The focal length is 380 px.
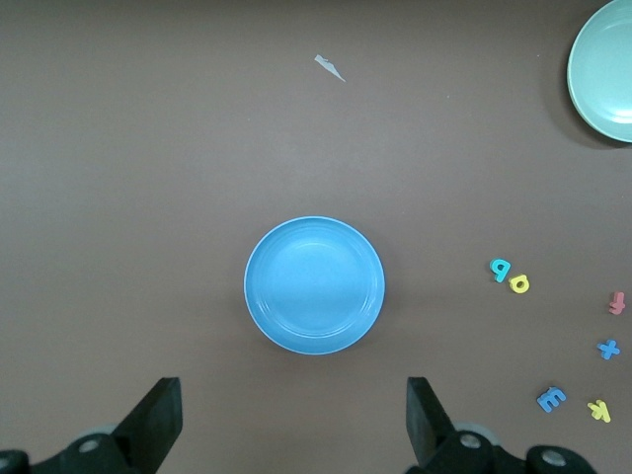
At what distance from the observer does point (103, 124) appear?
1.812 feet

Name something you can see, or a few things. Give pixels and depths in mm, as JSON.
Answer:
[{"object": "blue plate", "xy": [314, 284], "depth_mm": 557}]

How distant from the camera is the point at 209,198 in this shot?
0.557 m

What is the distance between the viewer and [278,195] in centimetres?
55.5

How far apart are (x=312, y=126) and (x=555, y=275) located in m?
0.414

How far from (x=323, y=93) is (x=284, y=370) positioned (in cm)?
41.0

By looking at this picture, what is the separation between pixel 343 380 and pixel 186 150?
0.410m

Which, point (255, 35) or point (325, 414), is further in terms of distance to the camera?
point (325, 414)

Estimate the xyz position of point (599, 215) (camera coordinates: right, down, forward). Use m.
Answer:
(0.406, -0.037, 0.548)

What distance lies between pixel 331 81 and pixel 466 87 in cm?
19.2

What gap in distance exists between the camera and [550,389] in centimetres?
56.3

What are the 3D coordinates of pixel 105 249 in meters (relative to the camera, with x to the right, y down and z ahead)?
(-0.318, 0.012, 0.565)

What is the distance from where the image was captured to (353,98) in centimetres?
54.3

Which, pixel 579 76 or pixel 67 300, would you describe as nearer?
pixel 579 76

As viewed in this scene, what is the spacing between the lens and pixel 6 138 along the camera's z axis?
556 mm

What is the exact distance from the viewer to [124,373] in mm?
577

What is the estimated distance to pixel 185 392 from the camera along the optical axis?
0.578 m
